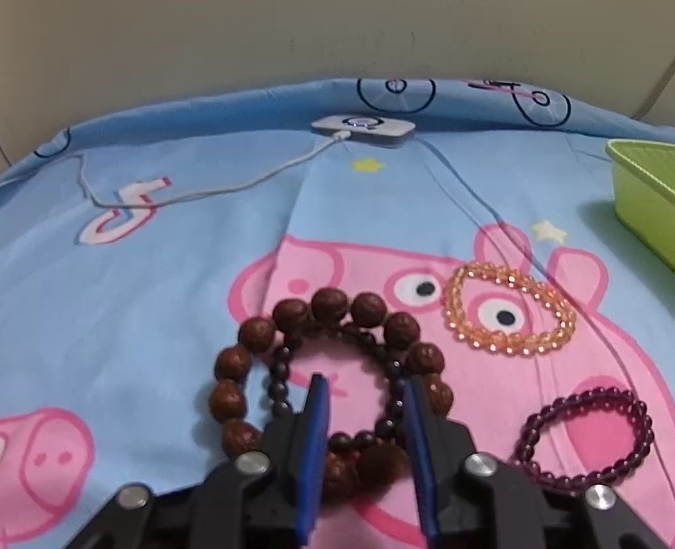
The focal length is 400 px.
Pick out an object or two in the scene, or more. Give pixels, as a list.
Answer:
- amber bead bracelet (514, 348)

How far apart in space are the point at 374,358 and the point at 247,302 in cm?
7.3

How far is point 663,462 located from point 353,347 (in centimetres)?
14.8

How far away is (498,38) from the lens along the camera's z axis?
0.344 meters

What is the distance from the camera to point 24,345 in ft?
0.599

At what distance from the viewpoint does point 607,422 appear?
129mm

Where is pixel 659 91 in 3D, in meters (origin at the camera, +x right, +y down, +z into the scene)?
(0.397, -0.242, 0.337)

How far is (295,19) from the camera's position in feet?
1.147

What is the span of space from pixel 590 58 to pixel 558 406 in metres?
0.413

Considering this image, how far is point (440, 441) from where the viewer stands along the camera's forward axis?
0.271 feet

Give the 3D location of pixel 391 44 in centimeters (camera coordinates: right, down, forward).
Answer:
(5.3, -24.0, 36.3)

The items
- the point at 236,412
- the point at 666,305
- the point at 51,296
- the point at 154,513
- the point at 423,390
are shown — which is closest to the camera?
the point at 154,513

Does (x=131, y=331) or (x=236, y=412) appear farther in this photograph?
(x=131, y=331)

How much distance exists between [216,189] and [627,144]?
0.329 metres

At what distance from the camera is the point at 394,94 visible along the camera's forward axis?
37.2 cm

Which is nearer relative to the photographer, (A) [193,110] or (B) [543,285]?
(B) [543,285]

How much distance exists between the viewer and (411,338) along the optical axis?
16.0 centimetres

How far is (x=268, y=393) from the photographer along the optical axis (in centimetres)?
15.4
